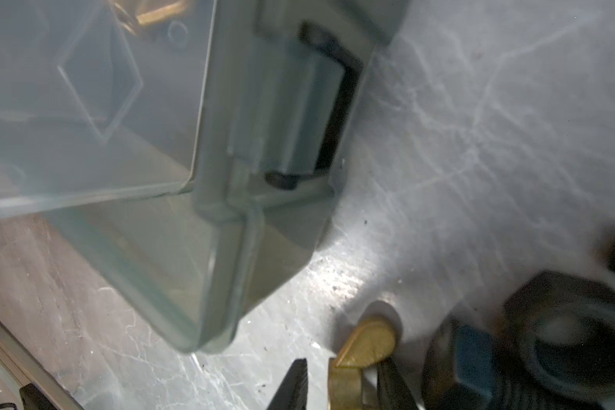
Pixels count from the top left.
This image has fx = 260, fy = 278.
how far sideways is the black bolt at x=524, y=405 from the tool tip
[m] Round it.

From here, 0.04 m right.

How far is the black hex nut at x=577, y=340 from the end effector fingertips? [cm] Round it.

Something like 7 cm.

